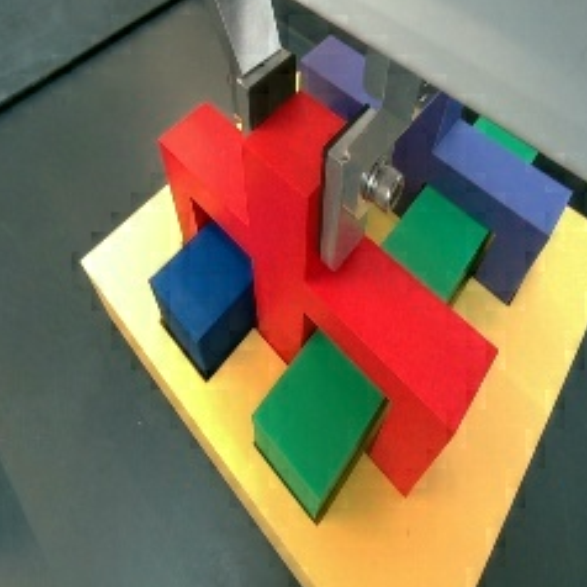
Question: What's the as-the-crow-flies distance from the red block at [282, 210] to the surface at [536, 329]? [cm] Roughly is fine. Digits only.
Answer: 16

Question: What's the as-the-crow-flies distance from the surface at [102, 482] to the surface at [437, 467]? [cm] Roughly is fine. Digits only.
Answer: 18

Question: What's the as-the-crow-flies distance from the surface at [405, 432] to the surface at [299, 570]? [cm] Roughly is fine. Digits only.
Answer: 7

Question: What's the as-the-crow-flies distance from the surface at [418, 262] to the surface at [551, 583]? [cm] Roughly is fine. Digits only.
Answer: 15

